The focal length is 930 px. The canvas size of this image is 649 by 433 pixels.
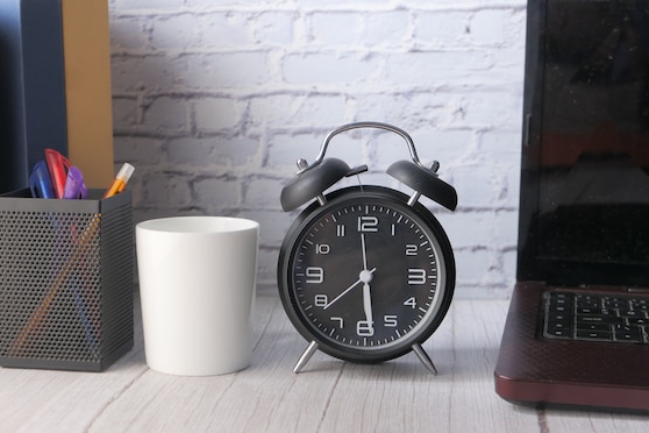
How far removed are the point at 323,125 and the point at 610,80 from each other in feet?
1.16

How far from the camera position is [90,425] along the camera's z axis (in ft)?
2.36

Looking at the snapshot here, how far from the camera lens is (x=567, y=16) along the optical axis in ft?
3.11

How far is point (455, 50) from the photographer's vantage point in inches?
44.2

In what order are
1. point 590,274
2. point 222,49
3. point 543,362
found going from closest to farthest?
point 543,362 < point 590,274 < point 222,49

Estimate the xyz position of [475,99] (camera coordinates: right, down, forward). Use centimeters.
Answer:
(18, -14, 113)

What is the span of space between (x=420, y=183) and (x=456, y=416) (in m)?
0.21

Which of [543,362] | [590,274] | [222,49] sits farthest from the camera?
[222,49]

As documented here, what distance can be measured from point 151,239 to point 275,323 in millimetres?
255

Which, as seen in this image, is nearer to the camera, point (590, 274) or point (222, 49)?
point (590, 274)

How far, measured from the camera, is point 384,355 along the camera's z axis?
0.85 m

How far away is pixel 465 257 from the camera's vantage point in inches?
45.9

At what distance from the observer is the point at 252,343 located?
3.09 ft

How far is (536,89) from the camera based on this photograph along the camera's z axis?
37.8 inches

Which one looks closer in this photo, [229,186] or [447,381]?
[447,381]

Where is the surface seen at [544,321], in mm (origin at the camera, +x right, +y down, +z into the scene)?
(203, 97, 858)

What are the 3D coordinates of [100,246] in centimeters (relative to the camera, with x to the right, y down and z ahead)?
(-20, 3, 84)

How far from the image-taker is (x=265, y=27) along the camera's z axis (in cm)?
114

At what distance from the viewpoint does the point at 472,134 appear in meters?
1.14

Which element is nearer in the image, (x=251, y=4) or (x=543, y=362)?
(x=543, y=362)

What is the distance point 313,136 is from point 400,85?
0.41ft

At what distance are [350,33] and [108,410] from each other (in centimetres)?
57

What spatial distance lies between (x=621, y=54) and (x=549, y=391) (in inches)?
15.5
